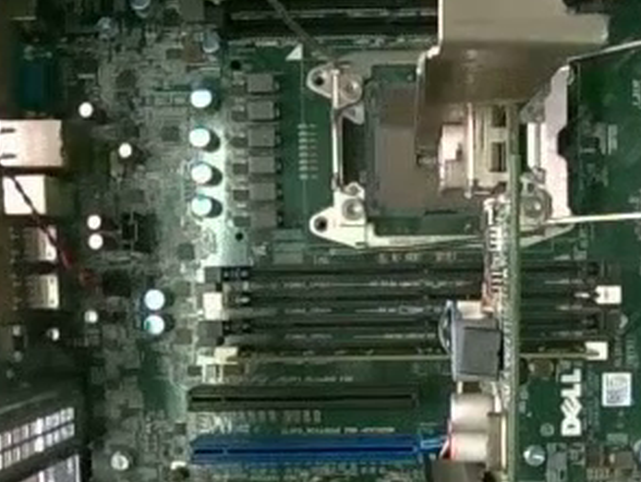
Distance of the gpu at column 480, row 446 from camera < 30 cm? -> yes
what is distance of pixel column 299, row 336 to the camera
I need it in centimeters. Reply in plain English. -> Pixel column 299, row 336 has a depth from the camera of 33.8 cm.
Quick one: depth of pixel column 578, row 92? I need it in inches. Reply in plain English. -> Looking through the camera, pixel column 578, row 92 is about 12.9 in away.
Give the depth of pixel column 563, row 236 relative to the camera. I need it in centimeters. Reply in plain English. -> Seen from the camera, pixel column 563, row 236 lies at a depth of 32.8 cm.
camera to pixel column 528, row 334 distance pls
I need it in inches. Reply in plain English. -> The range from the camera to pixel column 528, row 334 is 12.8 in.
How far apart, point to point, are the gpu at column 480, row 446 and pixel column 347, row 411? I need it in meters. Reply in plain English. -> Pixel column 347, row 411 lies at a distance from the gpu at column 480, row 446 of about 0.188 m.
